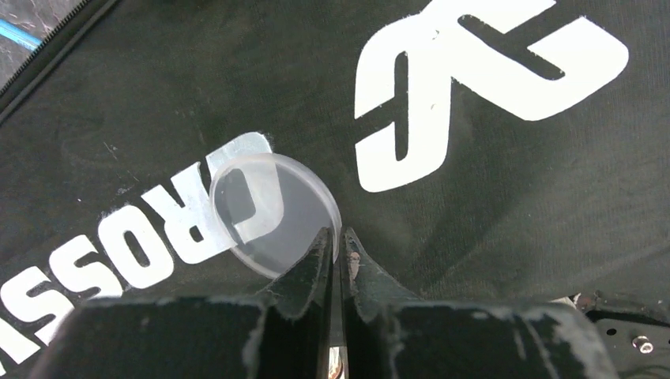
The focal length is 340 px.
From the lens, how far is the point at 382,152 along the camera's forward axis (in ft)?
0.516

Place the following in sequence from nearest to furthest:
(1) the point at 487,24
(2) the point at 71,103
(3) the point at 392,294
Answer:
(3) the point at 392,294
(1) the point at 487,24
(2) the point at 71,103

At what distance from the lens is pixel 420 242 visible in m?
0.168

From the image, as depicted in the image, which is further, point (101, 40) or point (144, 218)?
point (144, 218)

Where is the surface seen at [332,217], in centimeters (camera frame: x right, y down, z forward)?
(-0.4, 1.3, 16.2)

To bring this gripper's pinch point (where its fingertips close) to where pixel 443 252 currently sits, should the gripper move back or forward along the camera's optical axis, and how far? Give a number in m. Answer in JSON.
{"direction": "forward", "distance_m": 0.019}

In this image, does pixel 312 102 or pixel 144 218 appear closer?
pixel 312 102

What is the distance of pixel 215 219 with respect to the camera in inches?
6.92

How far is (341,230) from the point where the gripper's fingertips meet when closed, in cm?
2.0

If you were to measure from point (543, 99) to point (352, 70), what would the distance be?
0.079m

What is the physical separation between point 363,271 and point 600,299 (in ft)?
0.723

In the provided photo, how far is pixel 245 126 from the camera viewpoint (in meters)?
0.159

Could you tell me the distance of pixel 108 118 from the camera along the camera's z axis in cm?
16.4

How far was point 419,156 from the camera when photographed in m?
0.155

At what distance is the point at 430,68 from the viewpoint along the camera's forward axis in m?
0.145

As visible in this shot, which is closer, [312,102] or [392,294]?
[392,294]

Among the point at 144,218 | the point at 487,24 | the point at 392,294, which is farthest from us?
the point at 144,218

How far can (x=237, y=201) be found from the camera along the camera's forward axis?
16.9 centimetres

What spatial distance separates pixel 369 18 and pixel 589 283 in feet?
0.502

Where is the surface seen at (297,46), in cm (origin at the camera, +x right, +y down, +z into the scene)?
(-1.9, -6.3, 14.8)

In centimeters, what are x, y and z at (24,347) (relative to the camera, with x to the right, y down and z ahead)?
(-21.2, 10.5, 22.8)

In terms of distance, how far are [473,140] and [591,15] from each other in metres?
0.061

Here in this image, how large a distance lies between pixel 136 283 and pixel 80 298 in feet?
0.143

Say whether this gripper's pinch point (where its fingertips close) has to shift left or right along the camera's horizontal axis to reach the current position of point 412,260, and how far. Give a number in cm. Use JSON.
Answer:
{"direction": "right", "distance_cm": 3.8}

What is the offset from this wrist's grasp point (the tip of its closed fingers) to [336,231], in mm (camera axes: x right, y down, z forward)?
(0, 1, 13)

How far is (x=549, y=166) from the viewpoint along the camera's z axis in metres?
0.144
